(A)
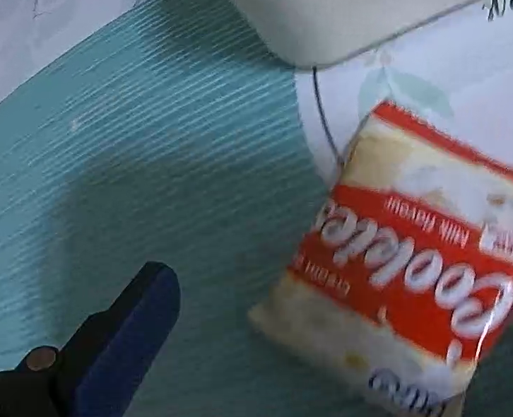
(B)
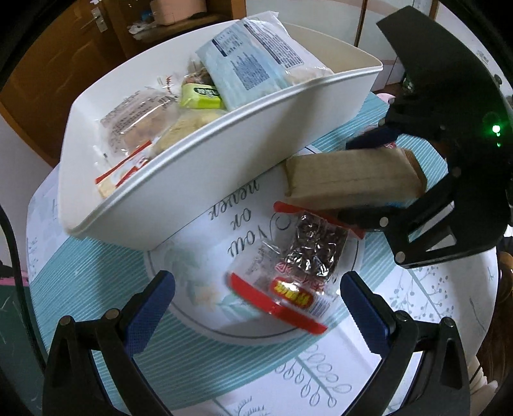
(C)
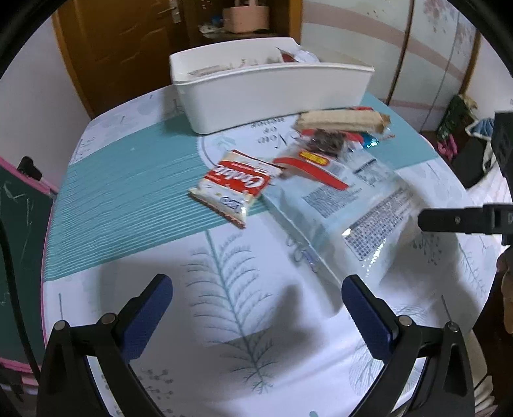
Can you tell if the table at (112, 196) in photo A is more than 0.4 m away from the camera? No
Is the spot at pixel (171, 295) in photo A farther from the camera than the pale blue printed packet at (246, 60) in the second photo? No
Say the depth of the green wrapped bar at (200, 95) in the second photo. Approximately 0.185 m
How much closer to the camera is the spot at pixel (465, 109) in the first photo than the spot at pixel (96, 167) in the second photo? 0.034 m
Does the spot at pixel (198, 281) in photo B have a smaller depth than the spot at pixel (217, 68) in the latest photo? Yes
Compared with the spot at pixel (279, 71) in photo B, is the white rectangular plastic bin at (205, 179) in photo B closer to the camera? Yes
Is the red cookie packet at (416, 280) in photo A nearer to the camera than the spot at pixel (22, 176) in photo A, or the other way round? The red cookie packet at (416, 280) in photo A
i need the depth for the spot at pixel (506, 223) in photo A Approximately 0.098 m
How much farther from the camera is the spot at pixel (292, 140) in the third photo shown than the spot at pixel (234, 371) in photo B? 0.125 m
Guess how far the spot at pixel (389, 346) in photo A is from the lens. Approximately 0.103 m
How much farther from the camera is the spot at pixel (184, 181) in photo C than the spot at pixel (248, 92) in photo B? 0.036 m
